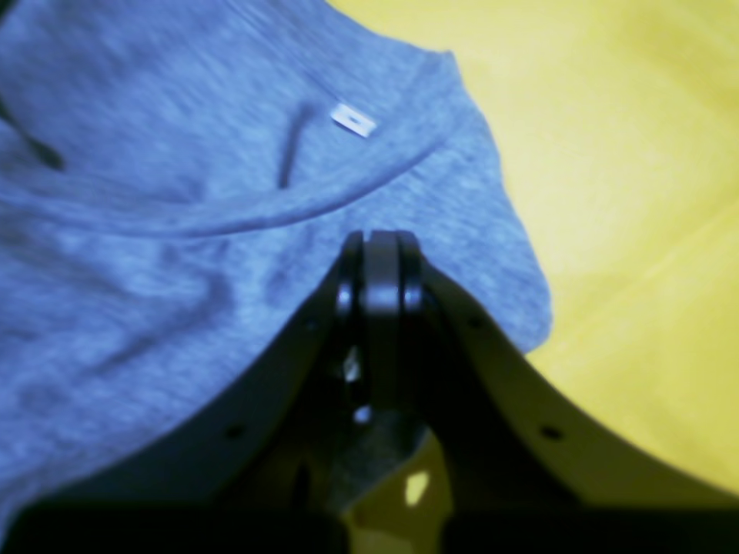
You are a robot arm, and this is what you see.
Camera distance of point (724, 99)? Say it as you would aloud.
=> thirteen centimetres
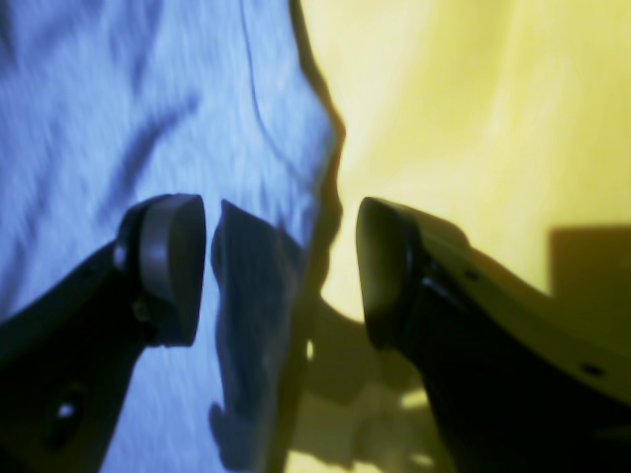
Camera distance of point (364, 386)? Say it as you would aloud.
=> thirteen centimetres
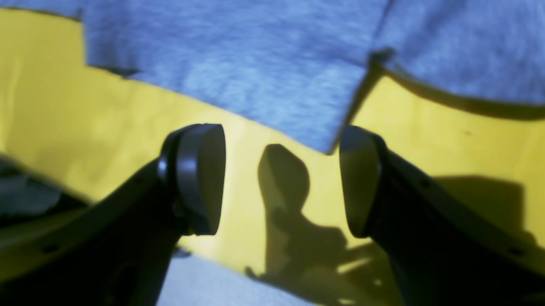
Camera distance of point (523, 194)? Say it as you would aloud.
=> twelve centimetres
